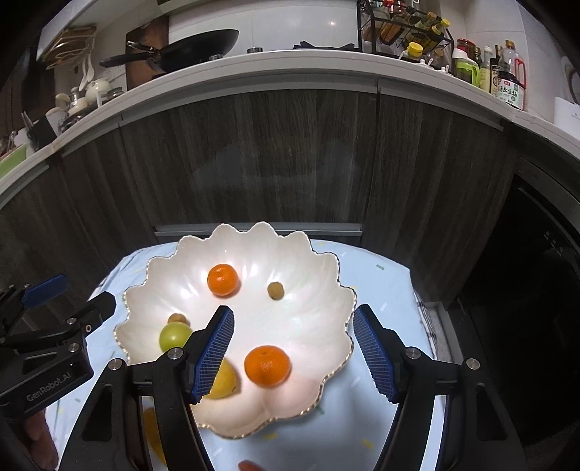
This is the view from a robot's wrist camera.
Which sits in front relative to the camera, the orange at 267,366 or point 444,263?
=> The orange at 267,366 sits closer.
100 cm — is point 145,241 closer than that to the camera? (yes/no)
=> Yes.
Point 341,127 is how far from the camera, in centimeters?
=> 37.7 cm, roughly.
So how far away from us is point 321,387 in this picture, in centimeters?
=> 16.3 cm from the camera.
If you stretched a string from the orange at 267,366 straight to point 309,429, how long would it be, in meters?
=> 0.083 m or so.
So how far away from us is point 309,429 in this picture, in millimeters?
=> 171 mm.
